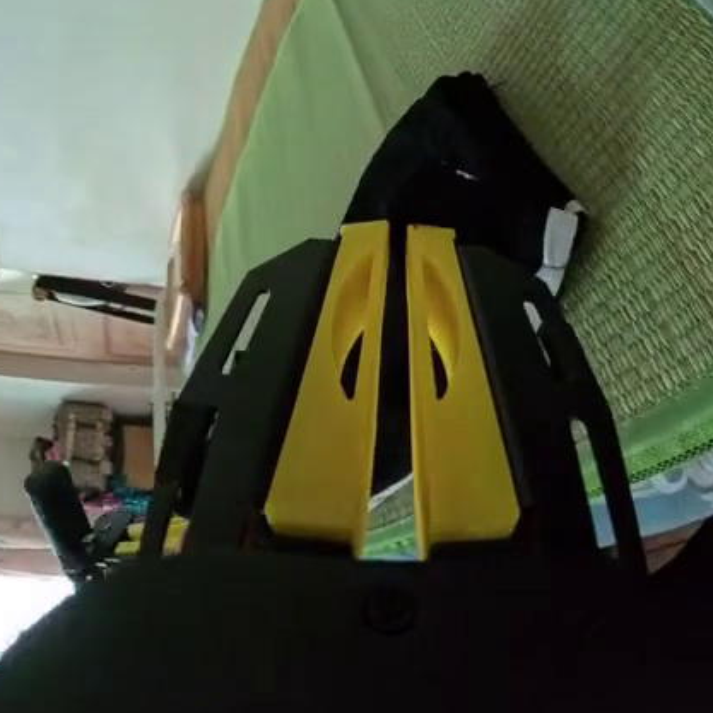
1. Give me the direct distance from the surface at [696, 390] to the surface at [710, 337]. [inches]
Roughly 1.2 in
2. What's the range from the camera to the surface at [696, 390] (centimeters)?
Roughly 22.0 cm
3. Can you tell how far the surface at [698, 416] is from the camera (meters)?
Roughly 0.223 m
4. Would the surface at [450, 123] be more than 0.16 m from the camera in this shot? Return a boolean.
True
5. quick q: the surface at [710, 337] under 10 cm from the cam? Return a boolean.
False
